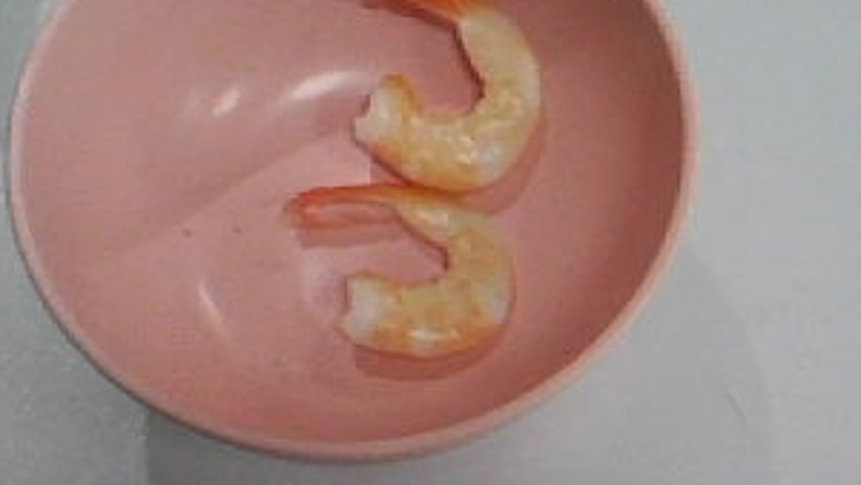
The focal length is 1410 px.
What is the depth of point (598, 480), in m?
0.305
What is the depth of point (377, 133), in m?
0.323
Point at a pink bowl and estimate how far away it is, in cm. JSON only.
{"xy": [133, 251], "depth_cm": 30.5}
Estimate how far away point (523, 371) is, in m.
0.288
